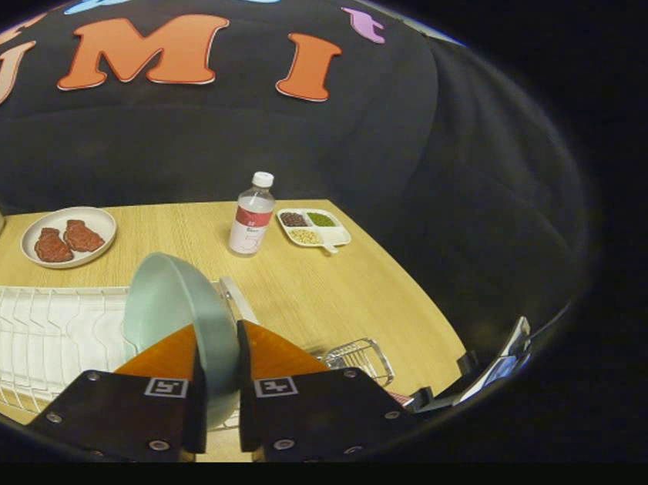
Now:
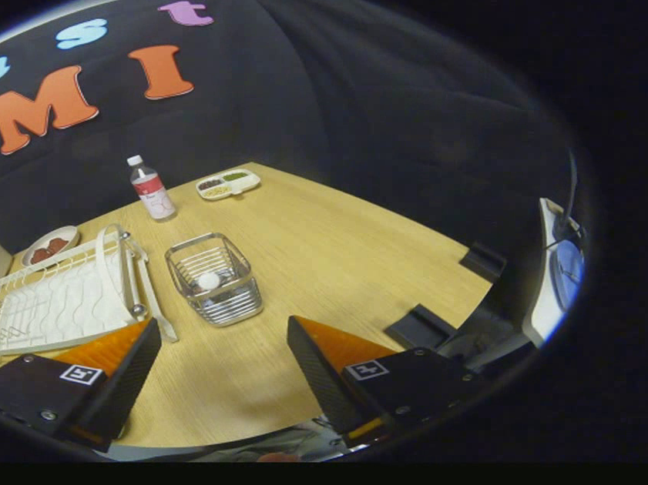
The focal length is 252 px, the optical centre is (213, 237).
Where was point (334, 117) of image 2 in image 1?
[419, 188]
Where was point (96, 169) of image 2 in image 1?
[162, 145]
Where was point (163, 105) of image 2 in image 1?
[284, 104]
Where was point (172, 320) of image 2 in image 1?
hidden
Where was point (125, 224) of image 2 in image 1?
[185, 236]
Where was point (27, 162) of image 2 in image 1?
[81, 107]
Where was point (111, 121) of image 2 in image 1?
[218, 96]
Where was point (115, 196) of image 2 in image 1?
[165, 184]
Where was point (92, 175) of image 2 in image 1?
[154, 151]
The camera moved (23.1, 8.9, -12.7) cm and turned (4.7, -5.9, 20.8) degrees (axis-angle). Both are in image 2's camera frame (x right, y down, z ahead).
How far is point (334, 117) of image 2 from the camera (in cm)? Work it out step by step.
In image 1: (419, 188)
Lens distortion: too large to triangulate
Estimated depth: about 69.8 cm
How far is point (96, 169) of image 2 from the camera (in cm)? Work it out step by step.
In image 1: (162, 145)
Lens distortion: too large to triangulate
Estimated depth: about 69.0 cm
